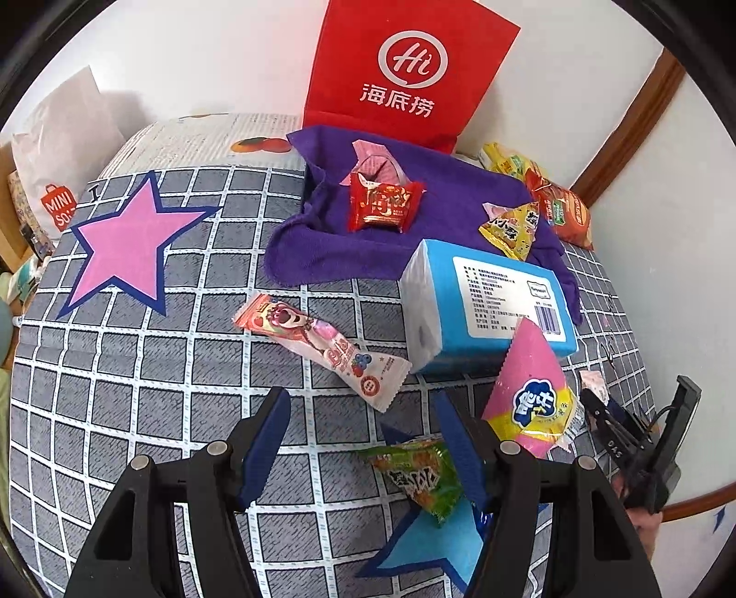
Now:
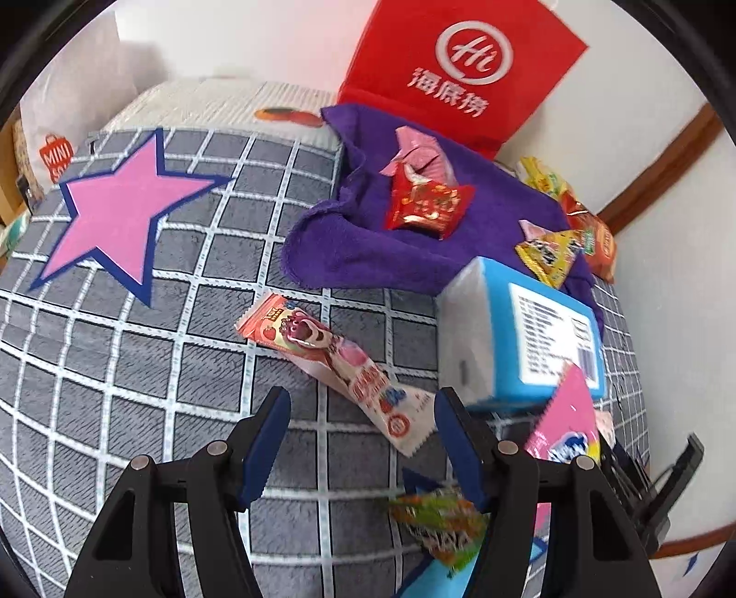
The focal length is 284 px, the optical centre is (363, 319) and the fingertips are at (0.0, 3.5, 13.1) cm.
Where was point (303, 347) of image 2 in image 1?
[285, 329]
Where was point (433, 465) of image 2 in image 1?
[408, 421]
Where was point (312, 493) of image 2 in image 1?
[303, 448]
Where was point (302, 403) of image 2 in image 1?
[291, 375]
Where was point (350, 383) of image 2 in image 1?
[324, 352]
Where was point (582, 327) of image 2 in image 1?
[540, 287]
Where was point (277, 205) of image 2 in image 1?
[258, 225]
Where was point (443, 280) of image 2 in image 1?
[401, 266]
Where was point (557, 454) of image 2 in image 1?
[521, 400]
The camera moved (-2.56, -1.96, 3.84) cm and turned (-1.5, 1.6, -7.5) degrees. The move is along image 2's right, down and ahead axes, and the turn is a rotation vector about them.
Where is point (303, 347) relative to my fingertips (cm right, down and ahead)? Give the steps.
Match in image 1: (285, 329)
Lens distortion: small
With the camera's turn undone = (285, 329) rotated by (1.5, -1.6, 7.5) degrees = (276, 311)
Disparity in y = 311 - 347 = -36 px
Pixels from centre = 311 - 319 = -8 px
Depth = (focal length × move down - pixels from centre × move ahead) / disparity = (284 × (-1.96) - (-8) × 3.84) / (-36) = (-556.64 - (-30.72)) / (-36) = -525.92 / (-36) = 14.6 cm
Right of the camera = (x - centre x) × depth / focal length = (303 - 363) × 14.6 / 284 = -3.1 cm
Down from the camera = (y - centre y) × depth / focal length = (347 - 319) × 14.6 / 284 = 1.4 cm
Offset = (right, down, depth) - fingertips = (-3.1, 1.4, 14.6) - (0.0, 3.5, 13.1) = (-3.1, -2.1, 1.5) cm
Would closing now pinch that exact spot? no
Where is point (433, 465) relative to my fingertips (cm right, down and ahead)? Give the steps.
Match in image 1: (408, 421)
Lens distortion: too large to triangulate
Estimated depth ≈ 15.6 cm
Right of the camera ≈ 4.4 cm
Down from the camera ≈ 9.1 cm
Offset = (right, down, depth) - fingertips = (4.4, 9.1, 15.6) - (0.0, 3.5, 13.1) = (4.4, 5.6, 2.5) cm
Would closing now pinch that exact spot? no
